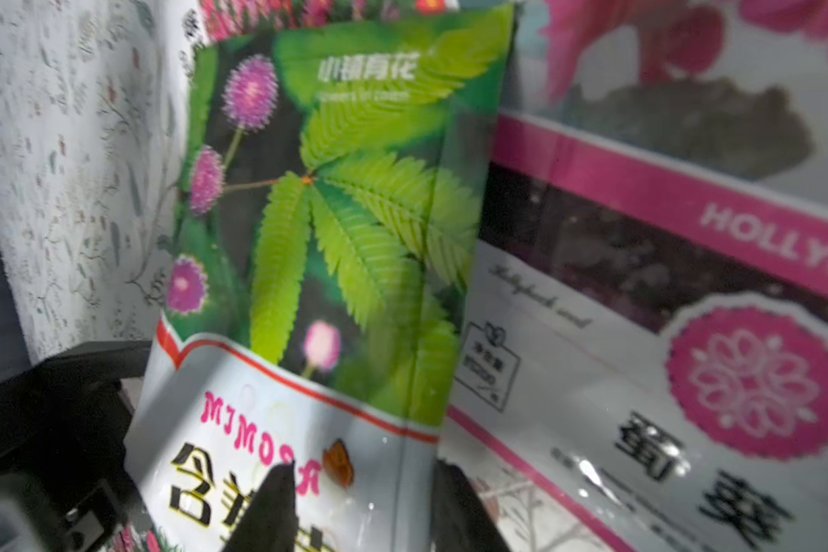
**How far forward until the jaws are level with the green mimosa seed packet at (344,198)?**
3.3cm from the fingertips.

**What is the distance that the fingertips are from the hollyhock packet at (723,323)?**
Something like 7.2cm.

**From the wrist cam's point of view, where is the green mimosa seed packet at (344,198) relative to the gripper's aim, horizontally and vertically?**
The offset is 0.7cm left and 4.8cm up.

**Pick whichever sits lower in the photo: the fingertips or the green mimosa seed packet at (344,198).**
The fingertips are lower in the photo.

